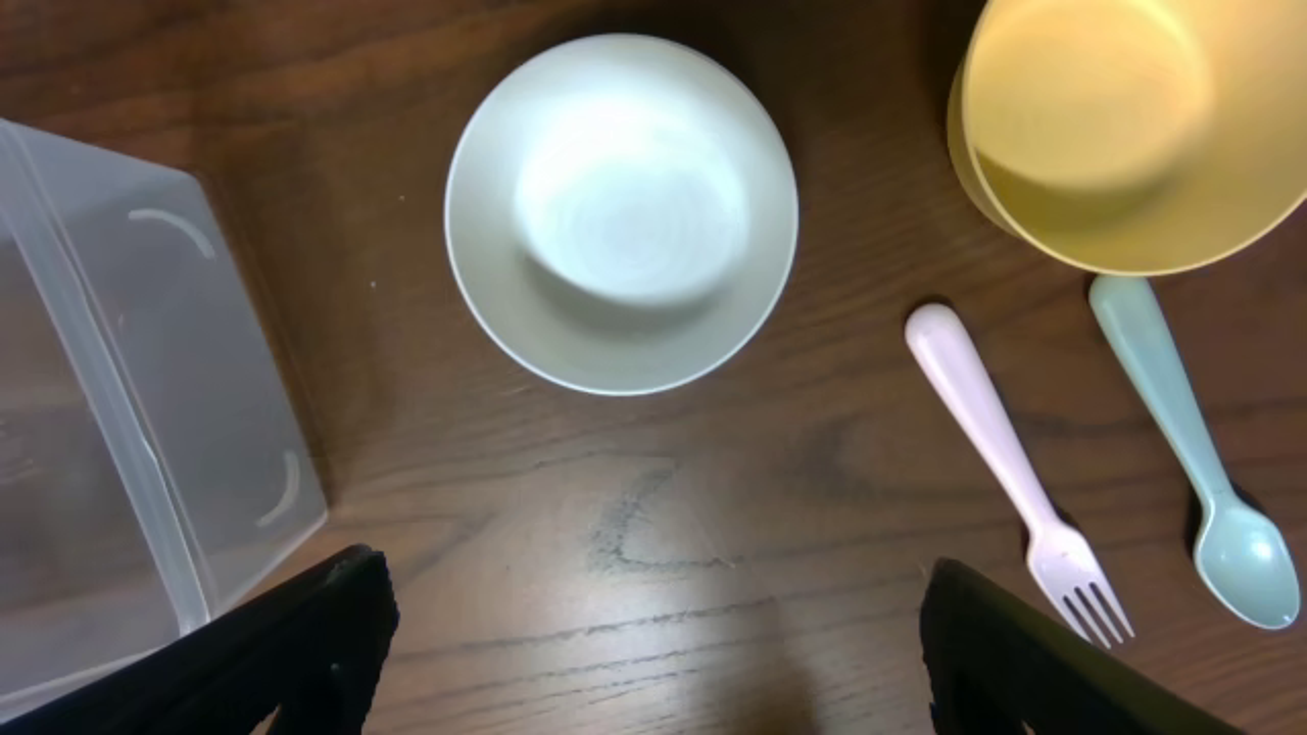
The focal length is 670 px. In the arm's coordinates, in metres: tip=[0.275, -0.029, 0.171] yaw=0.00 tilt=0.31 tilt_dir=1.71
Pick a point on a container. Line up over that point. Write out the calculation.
Container: pixel (160, 493)
Spot straight below the gripper: (670, 396)
Gap right in the image: about -0.146 m
Gap up in the image: about -0.014 m
Image right, in the arm's axes = (cos(yaw), sin(yaw)) = (cos(0.00), sin(0.00)) = (1.000, 0.000)
Image up, in the arm's axes = (-sin(yaw), cos(yaw)) = (0.000, 1.000)
Move = gap right * image right + gap up * image up = -0.146 * (1.000, 0.000) + (-0.014) * (0.000, 1.000) = (-0.146, -0.014) m
New position = tip + move = (0.275, -0.029) + (-0.146, -0.014) = (0.129, -0.043) m
Distance to move = sqrt((-0.146)^2 + (-0.014)^2) = 0.147 m
Lined up already (within 0.02 m)? 0.147 >= 0.02, so no
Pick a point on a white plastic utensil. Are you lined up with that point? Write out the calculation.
White plastic utensil: pixel (1069, 574)
Spot straight below the gripper: (670, 396)
Gap right in the image: about 0.168 m
Gap up in the image: about -0.074 m
Image right, in the arm's axes = (cos(yaw), sin(yaw)) = (cos(0.00), sin(0.00)) = (1.000, 0.000)
Image up, in the arm's axes = (-sin(yaw), cos(yaw)) = (0.000, 1.000)
Move = gap right * image right + gap up * image up = 0.168 * (1.000, 0.000) + (-0.074) * (0.000, 1.000) = (0.168, -0.074) m
New position = tip + move = (0.275, -0.029) + (0.168, -0.074) = (0.443, -0.103) m
Distance to move = sqrt(0.168^2 + (-0.074)^2) = 0.184 m
Lined up (within 0.02 m)? 0.184 >= 0.02, so no
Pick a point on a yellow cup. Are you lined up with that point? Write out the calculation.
Yellow cup: pixel (1128, 103)
Spot straight below the gripper: (670, 396)
Gap right in the image: about 0.173 m
Gap up in the image: about 0.116 m
Image right, in the arm's axes = (cos(yaw), sin(yaw)) = (cos(0.00), sin(0.00)) = (1.000, 0.000)
Image up, in the arm's axes = (-sin(yaw), cos(yaw)) = (0.000, 1.000)
Move = gap right * image right + gap up * image up = 0.173 * (1.000, 0.000) + 0.116 * (0.000, 1.000) = (0.173, 0.116) m
New position = tip + move = (0.275, -0.029) + (0.173, 0.116) = (0.448, 0.087) m
Distance to move = sqrt(0.173^2 + 0.116^2) = 0.208 m
Lined up (within 0.02 m)? 0.208 >= 0.02, so no
